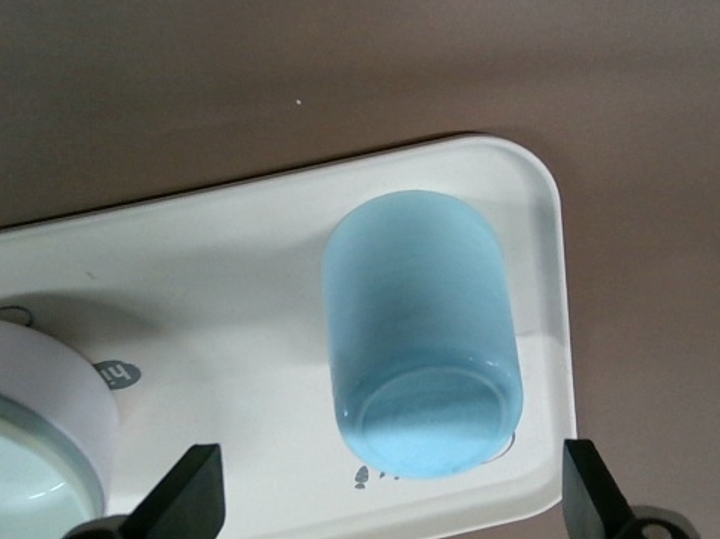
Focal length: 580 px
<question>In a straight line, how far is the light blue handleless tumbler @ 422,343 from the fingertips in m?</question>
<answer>0.033</answer>
